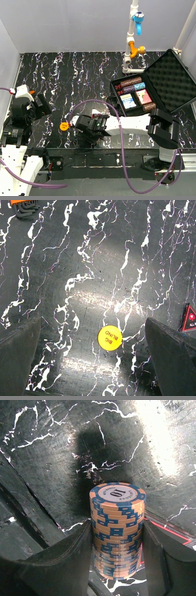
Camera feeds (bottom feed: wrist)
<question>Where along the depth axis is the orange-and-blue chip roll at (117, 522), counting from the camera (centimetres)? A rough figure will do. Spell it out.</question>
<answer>Twelve centimetres.</answer>
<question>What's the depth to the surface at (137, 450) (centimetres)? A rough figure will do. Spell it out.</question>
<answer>Thirteen centimetres.</answer>
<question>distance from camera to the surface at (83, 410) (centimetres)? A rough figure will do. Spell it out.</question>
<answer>Twelve centimetres.</answer>
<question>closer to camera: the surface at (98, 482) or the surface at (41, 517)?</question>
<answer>The surface at (98, 482).</answer>
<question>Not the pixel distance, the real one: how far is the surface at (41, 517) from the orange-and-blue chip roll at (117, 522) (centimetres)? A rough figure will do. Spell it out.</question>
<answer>Eight centimetres.</answer>
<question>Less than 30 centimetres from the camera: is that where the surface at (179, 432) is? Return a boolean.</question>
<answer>True</answer>
